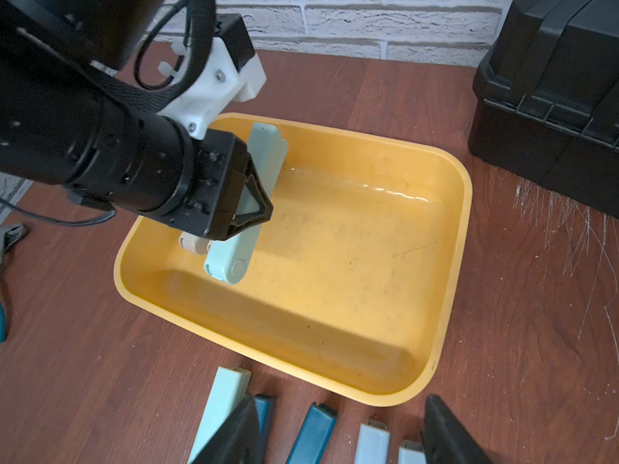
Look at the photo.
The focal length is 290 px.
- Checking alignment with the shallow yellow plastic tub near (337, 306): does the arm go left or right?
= left
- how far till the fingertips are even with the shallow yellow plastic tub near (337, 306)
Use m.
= 0.205
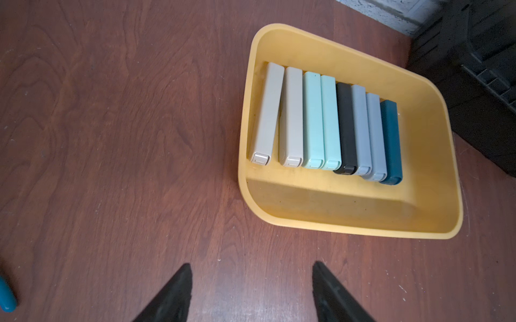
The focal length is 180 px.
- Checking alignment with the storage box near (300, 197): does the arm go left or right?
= right
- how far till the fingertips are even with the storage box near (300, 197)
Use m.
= 0.164
